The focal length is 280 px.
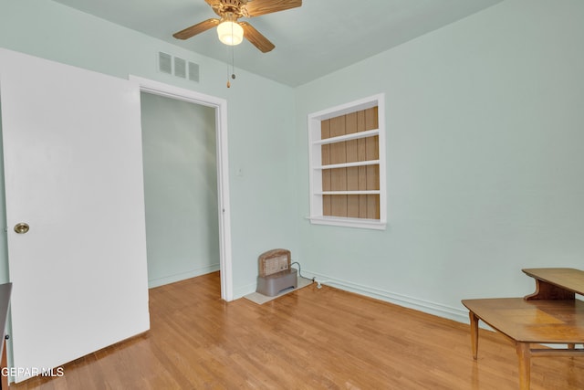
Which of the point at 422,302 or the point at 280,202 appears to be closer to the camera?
the point at 422,302

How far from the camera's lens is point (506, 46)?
6.64 feet

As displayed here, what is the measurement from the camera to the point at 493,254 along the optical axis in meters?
2.14

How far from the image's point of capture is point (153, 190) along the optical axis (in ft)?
11.3

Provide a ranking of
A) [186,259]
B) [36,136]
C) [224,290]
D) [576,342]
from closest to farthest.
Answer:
1. [576,342]
2. [36,136]
3. [224,290]
4. [186,259]

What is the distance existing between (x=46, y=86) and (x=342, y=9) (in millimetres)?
2077

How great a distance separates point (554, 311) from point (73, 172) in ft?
10.1

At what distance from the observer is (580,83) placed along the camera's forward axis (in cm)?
177

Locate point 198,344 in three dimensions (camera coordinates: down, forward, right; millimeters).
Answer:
(1115, 2076, -697)

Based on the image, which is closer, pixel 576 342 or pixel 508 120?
pixel 576 342

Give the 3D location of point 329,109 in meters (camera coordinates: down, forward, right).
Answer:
(-0.97, 3.15, 0.43)

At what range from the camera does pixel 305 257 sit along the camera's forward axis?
11.7 feet

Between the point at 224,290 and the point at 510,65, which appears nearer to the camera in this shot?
the point at 510,65

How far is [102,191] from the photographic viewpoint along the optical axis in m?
2.03

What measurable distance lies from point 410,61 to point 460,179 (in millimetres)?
1146

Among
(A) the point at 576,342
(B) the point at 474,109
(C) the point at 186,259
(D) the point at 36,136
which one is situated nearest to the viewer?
(A) the point at 576,342

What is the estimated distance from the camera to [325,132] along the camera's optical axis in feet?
11.2

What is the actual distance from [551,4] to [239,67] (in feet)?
8.28

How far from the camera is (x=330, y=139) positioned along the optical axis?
3174 millimetres

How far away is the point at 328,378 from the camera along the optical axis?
65.9 inches

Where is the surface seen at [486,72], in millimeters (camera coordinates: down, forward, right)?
(-928, 2113, 1478)

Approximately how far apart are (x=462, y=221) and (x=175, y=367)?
2385 mm

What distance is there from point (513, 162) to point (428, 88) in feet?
2.95
